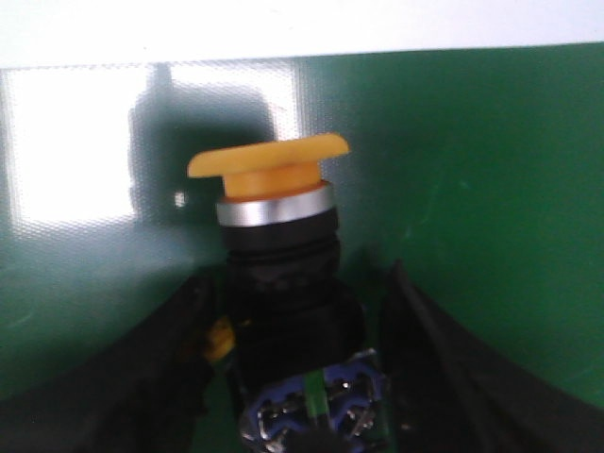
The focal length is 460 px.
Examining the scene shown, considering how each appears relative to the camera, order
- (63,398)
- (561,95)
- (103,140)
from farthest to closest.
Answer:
(561,95)
(103,140)
(63,398)

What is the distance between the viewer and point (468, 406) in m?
0.074

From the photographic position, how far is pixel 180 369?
0.092 m

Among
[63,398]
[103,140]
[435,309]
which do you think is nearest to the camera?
[63,398]

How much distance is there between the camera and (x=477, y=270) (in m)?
0.146

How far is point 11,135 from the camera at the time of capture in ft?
0.402

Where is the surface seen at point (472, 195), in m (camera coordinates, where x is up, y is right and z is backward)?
(0.003, 0.053, -0.144)

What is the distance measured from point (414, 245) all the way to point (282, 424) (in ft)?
0.209

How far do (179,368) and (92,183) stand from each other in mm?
61

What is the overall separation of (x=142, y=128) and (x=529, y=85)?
11.7cm

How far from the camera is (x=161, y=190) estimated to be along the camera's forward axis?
0.424 ft

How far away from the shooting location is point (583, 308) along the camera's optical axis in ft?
0.503

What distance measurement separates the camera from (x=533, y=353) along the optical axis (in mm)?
151

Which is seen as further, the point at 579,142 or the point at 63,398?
the point at 579,142

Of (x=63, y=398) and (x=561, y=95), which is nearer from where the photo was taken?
(x=63, y=398)

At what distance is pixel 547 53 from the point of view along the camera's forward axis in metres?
0.145

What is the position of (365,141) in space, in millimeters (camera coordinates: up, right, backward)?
(19, 19, -137)

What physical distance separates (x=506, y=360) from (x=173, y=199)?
91 millimetres

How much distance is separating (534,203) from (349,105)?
0.220ft

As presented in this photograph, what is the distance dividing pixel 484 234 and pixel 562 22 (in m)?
0.074

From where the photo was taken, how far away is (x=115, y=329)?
0.129 m

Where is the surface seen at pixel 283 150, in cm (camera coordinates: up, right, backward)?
(1.2, -0.4, -10.3)
